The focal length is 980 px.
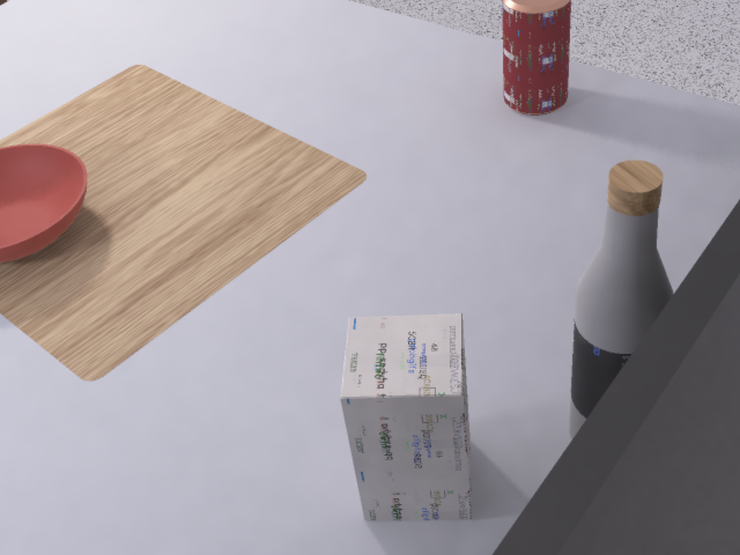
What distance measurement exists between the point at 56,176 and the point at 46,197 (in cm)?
2.2

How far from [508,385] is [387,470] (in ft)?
0.509

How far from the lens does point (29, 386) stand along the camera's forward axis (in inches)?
31.61

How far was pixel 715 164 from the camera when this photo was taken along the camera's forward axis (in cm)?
91.5

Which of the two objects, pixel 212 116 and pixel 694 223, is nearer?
pixel 694 223

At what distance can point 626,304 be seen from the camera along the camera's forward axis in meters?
0.588

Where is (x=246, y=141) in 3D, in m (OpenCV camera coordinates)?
(-0.128, -0.141, 1.023)

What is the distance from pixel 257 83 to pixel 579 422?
23.41 inches

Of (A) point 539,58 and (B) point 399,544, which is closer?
(B) point 399,544

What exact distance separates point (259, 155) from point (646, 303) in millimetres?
519

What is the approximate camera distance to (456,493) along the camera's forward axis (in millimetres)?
646

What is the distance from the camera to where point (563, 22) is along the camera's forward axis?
3.071 ft

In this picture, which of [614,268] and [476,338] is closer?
[614,268]

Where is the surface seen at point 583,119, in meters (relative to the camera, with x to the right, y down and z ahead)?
(0.215, -0.159, 0.989)

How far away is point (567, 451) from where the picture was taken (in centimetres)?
38.9

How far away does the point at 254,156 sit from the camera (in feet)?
3.287

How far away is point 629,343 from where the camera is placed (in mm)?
603
